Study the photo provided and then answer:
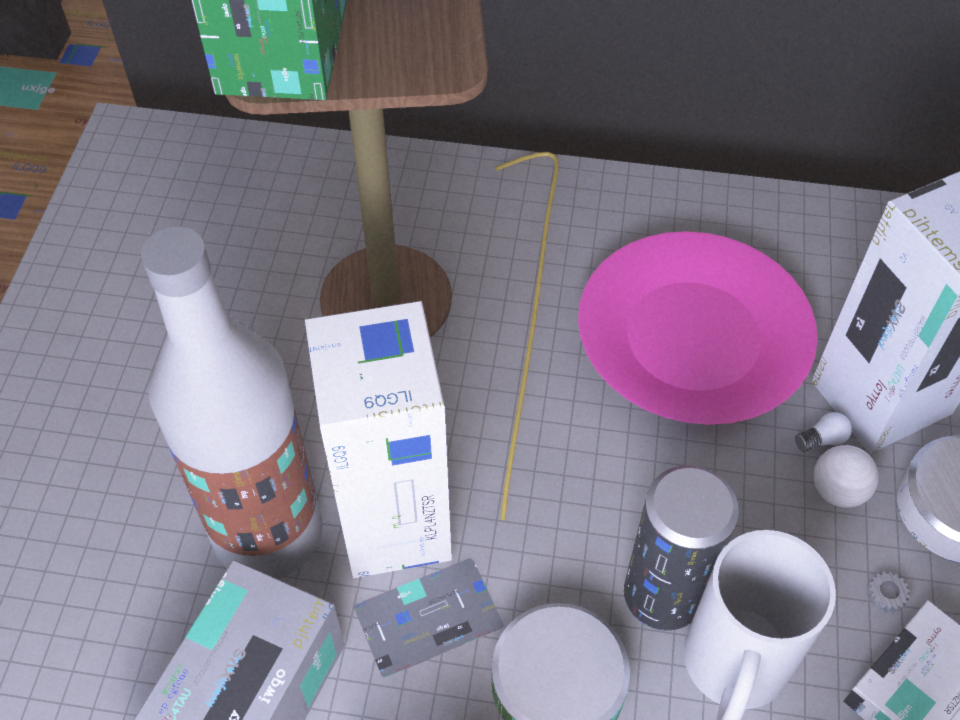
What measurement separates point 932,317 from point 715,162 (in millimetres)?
421

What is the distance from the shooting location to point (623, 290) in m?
0.911

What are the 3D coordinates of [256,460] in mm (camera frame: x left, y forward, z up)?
(126, 661, -57)

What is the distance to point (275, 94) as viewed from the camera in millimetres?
636

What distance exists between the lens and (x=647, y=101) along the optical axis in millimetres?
1050

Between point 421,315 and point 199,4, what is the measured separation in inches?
7.96

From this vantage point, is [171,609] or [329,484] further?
[329,484]

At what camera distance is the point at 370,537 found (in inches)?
29.16

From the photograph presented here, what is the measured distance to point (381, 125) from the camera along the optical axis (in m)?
0.755

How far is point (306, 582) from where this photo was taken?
785 millimetres

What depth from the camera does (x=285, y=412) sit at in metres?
0.661

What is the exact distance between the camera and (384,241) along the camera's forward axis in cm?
84.3

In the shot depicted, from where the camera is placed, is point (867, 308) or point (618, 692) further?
point (867, 308)

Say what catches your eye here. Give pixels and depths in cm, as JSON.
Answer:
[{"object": "can", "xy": [678, 545], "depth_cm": 65.9}]

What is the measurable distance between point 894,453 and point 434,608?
349 mm

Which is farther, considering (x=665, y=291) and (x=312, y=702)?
(x=665, y=291)

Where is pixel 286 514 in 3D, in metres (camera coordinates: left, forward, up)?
(0.120, 0.727, -0.096)

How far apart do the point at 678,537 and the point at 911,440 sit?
0.279 metres
